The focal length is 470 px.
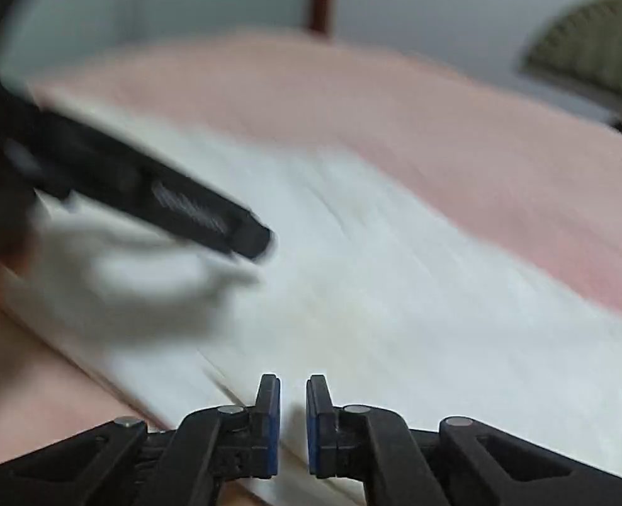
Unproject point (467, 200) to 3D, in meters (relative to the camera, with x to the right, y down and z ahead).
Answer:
(0.162, -0.056, 0.470)

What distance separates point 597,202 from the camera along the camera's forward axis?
1.632ft

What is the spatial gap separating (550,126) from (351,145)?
14.83 inches

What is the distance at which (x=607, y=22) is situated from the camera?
43.02 inches

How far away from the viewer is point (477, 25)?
1403 millimetres

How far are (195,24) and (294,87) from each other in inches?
30.28

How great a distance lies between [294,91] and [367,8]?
1.166 metres

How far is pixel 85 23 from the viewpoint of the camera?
37.54 inches

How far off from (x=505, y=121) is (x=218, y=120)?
1.418 ft

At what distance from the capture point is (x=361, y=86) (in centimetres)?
72.5

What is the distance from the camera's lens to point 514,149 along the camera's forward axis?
591 millimetres

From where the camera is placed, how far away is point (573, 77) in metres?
1.281

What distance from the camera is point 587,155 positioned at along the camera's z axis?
1.999 ft

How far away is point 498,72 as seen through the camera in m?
1.436

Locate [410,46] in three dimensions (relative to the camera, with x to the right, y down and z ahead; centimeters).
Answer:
(36.3, -76.1, 158.8)

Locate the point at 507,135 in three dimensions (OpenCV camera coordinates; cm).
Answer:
(28.2, -17.2, 62.4)
